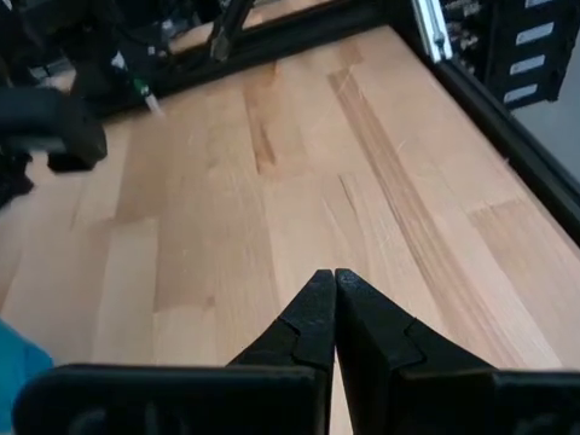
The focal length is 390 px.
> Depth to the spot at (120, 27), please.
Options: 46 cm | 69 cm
46 cm
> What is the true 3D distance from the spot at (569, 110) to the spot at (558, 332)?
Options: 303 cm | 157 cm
157 cm
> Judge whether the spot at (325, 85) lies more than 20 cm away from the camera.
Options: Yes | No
Yes
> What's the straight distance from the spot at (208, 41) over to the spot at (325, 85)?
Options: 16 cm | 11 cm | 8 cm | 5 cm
16 cm
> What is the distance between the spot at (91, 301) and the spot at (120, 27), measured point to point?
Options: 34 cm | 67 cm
34 cm
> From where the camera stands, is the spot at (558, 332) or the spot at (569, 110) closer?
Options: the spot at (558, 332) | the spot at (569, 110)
the spot at (558, 332)
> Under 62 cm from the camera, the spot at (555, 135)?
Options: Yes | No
No
